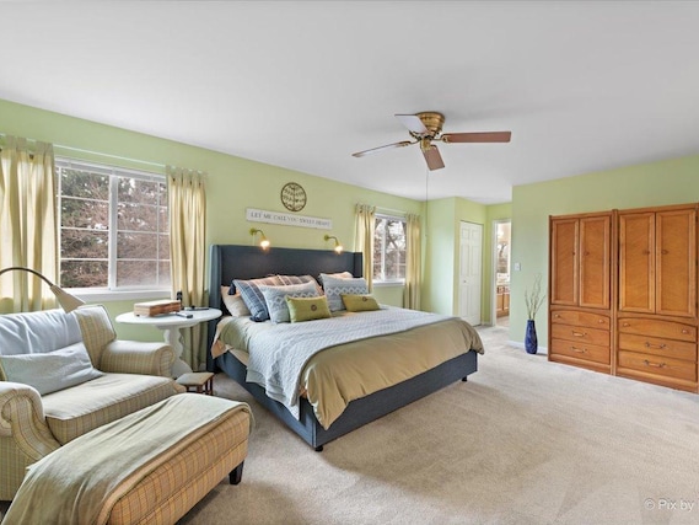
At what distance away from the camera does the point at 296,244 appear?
15.1ft

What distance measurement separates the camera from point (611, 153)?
134 inches

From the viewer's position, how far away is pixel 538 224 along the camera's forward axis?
4673 mm

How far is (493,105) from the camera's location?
2.48m

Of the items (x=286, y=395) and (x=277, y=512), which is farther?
(x=286, y=395)

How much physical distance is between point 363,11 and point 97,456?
243cm

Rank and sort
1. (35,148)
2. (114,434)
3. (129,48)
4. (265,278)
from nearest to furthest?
(114,434) < (129,48) < (35,148) < (265,278)

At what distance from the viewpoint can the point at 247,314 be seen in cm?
350

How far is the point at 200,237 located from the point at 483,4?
130 inches

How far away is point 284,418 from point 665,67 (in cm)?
355

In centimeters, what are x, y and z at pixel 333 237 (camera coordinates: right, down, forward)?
(-23, -38, 498)

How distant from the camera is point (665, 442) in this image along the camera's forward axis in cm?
224

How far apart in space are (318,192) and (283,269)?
1339mm

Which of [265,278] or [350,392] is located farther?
[265,278]

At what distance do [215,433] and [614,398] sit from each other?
11.7ft

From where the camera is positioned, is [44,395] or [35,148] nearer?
[44,395]

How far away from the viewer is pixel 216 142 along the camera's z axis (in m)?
3.56

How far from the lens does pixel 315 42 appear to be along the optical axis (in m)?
1.88

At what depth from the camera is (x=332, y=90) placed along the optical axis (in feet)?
7.83

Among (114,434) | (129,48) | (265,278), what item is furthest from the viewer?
(265,278)

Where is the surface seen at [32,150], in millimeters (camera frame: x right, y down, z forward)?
(-2652, -939, 2839)

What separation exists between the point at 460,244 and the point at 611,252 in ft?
8.49

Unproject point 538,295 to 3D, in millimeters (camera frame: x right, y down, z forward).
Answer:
(2873, 503, 4680)
